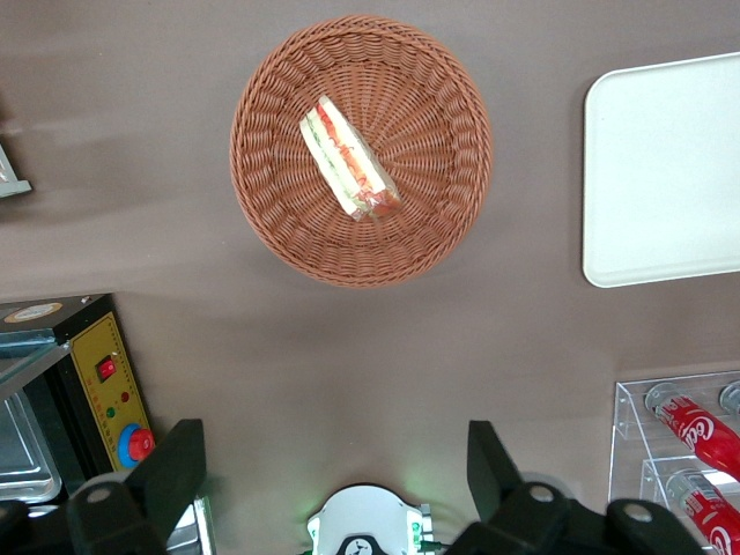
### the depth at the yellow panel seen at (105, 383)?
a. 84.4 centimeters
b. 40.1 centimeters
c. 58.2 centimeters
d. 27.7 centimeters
c

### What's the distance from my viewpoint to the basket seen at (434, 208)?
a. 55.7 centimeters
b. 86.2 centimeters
a

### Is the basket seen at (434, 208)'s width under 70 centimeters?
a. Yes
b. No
a

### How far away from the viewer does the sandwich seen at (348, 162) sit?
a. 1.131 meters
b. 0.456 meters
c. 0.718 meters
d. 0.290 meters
b

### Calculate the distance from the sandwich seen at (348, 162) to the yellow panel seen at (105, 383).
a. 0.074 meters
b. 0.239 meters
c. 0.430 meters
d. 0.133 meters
c

